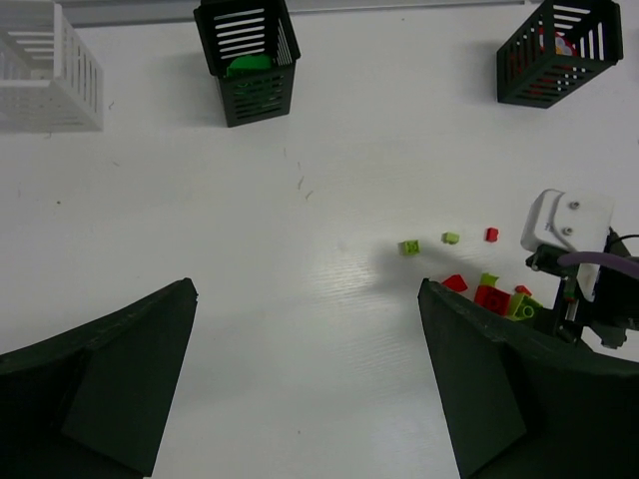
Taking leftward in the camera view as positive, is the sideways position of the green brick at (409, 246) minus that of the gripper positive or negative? negative
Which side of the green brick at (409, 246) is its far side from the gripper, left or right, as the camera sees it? right
